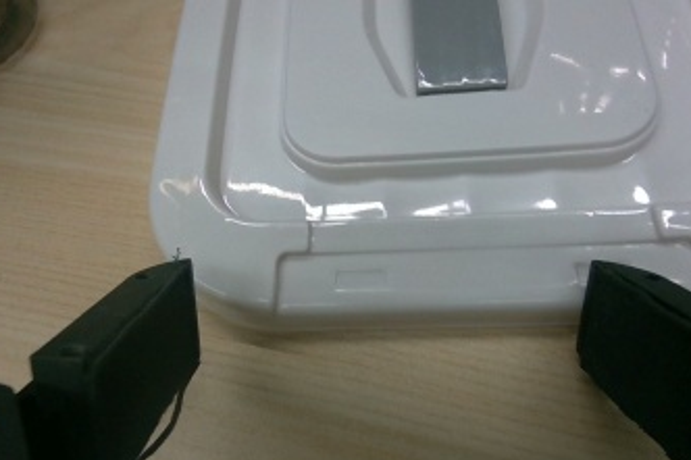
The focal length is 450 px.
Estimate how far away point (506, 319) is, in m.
0.10
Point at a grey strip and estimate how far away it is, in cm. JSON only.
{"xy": [456, 26], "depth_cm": 12.9}
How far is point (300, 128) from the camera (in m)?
0.12
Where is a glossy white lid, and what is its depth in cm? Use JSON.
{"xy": [361, 202], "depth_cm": 11.7}
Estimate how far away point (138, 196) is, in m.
0.14
